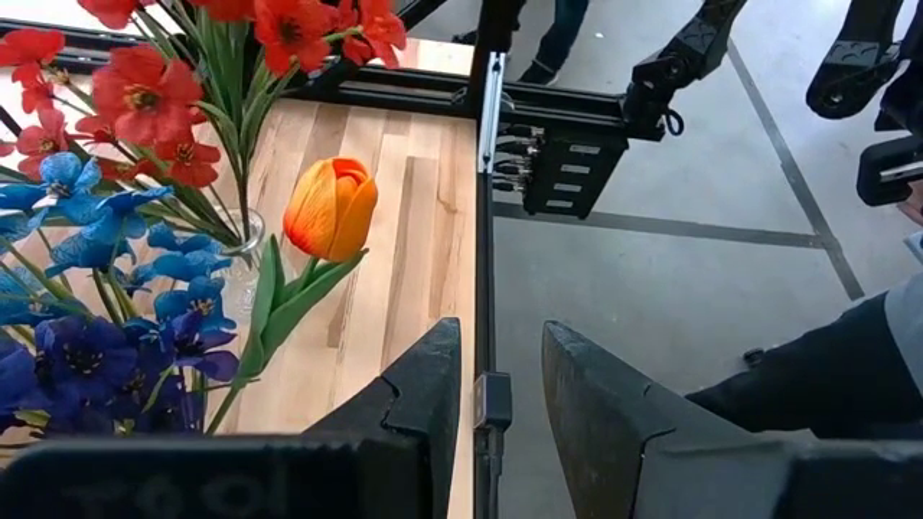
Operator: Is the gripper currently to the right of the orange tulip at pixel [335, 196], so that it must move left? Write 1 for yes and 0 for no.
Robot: 1
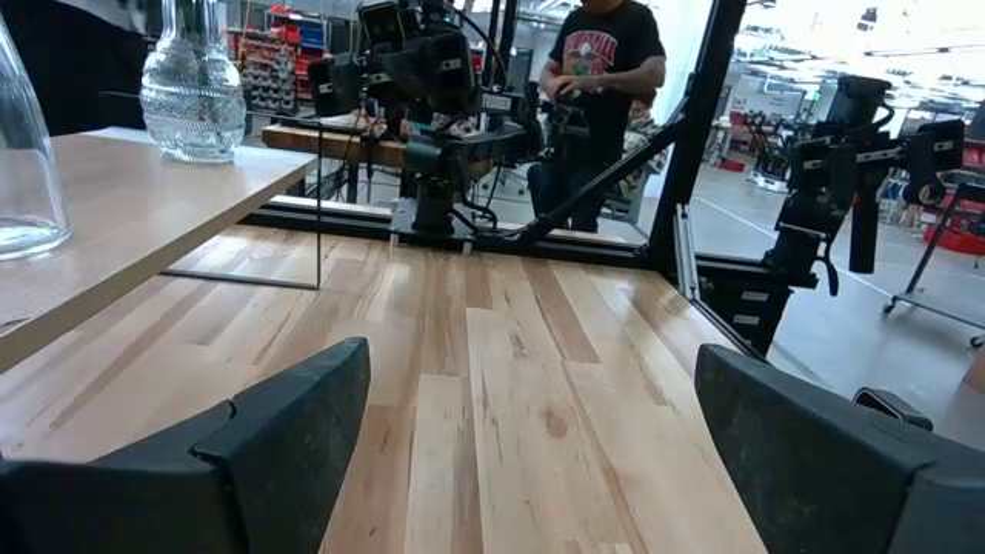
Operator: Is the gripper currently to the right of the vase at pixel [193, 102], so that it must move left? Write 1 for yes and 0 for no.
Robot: 1
